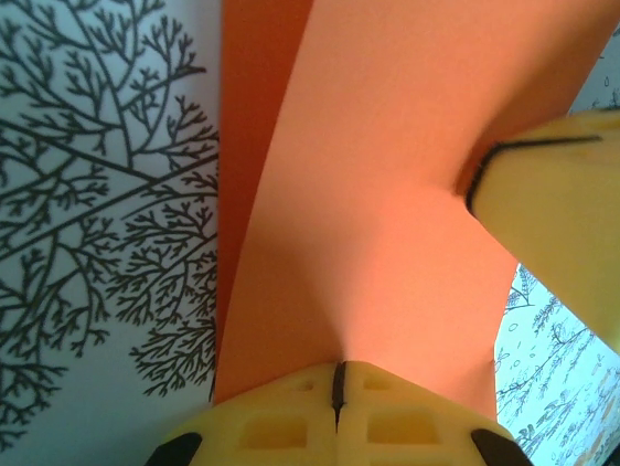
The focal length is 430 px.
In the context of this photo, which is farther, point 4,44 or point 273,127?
point 273,127

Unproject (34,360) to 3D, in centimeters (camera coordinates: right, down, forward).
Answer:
(-3.5, 1.6, 5.5)

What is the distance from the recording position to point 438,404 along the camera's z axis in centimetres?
7.0

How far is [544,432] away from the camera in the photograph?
22.3cm

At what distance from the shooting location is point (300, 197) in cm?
7.1

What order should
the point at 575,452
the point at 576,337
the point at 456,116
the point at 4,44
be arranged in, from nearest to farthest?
the point at 4,44, the point at 456,116, the point at 576,337, the point at 575,452

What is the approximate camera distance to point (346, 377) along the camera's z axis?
0.267 feet

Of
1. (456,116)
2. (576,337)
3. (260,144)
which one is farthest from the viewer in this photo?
(576,337)

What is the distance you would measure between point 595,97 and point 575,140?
0.229 feet

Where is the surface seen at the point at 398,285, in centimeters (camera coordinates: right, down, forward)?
(2.0, 1.2, 9.6)

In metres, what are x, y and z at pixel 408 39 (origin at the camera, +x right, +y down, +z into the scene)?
(0.017, -0.034, 0.073)

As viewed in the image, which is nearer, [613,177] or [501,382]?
[613,177]

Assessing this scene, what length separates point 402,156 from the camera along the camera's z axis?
82 mm

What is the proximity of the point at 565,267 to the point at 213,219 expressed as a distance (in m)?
0.06

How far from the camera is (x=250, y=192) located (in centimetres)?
6.5

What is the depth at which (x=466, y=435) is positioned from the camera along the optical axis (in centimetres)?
6.1

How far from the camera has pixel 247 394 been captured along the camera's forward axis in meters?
0.08

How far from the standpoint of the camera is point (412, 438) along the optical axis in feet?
0.23

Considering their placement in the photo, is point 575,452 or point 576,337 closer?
point 576,337

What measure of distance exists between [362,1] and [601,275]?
2.36 inches

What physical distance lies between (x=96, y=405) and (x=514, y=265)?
0.12 meters

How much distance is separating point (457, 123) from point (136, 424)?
8.1 centimetres
